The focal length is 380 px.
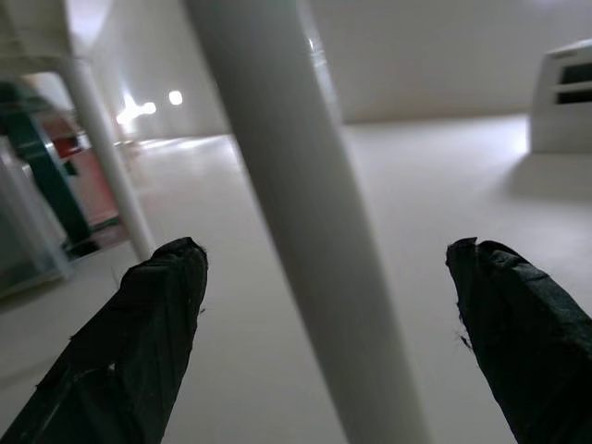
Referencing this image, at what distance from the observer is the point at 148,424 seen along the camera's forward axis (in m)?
0.067

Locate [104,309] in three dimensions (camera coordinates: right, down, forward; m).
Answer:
(-0.036, 0.017, 0.068)

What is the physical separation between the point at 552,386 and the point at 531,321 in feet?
0.037

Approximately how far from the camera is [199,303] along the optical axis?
0.315 ft

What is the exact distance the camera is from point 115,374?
0.058 meters

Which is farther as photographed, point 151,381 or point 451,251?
point 451,251

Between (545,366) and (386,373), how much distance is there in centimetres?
3.7

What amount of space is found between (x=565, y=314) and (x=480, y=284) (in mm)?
20

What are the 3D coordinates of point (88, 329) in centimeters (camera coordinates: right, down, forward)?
(-3.6, 1.9, 6.4)

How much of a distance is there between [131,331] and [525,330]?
2.84 inches

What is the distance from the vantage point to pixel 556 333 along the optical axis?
0.064m

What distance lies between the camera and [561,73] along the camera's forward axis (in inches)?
31.68

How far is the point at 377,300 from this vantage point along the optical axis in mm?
91

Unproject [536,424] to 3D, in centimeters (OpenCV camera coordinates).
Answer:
(4.3, 3.7, 6.7)

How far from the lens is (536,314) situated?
6.9 centimetres

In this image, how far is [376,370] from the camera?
9.2cm

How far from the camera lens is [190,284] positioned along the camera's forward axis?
8.8 cm

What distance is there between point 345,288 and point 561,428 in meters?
0.045
